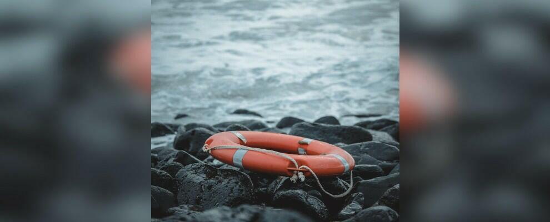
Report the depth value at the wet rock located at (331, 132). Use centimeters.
391 centimeters
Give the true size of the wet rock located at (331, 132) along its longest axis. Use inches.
19 inches
